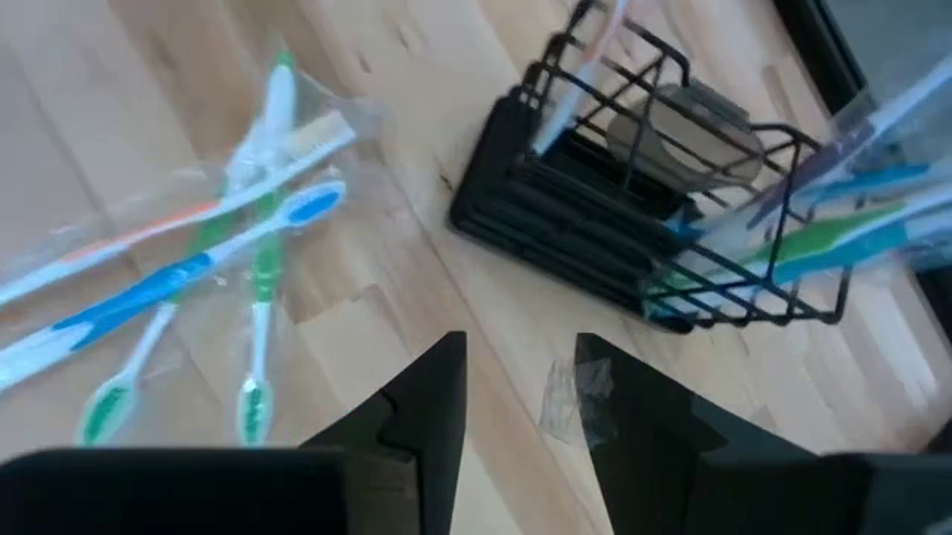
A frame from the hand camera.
Q: lateral offset of the holder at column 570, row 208 from the end effector's fingertips. Report lengths in mm. Answer in a sentence.
Answer: The left/right gap between the gripper fingers and the holder measures 26 millimetres right.
Q: lateral offset of the toothbrush at column 75, row 333 from the end effector's fingertips. Report lengths in mm. Answer in a sentence.
Answer: The left/right gap between the gripper fingers and the toothbrush at column 75, row 333 measures 170 millimetres left.
How far is the holder from where the picture was taken (mm)? Answer in a sentence.
Answer: From the viewpoint of this photo, the holder is 189 millimetres away.
Along the approach direction, how far must the gripper still advance to reach the toothbrush at column 75, row 333 (mm)? Answer in a sentence.
Answer: For the fingertips to be even with the toothbrush at column 75, row 333, the arm must advance 74 millimetres.
